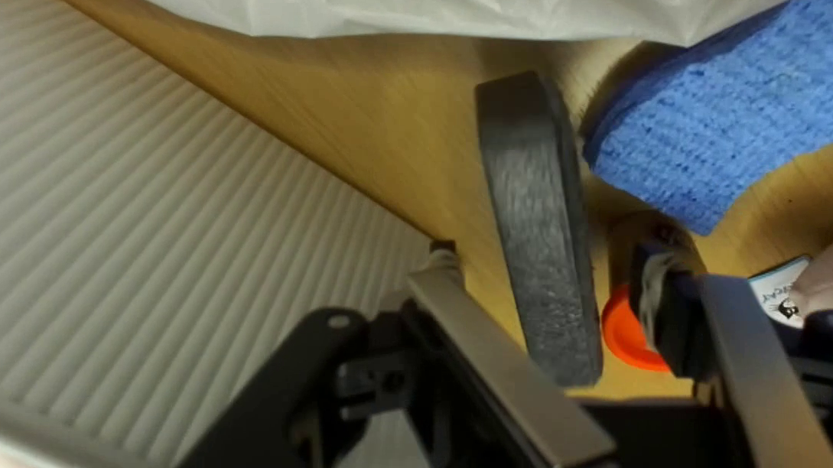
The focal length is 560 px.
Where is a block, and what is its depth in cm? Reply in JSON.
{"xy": [533, 208], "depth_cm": 16.9}
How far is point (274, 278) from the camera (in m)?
0.212
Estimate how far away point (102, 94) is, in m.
0.214
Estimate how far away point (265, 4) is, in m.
0.174
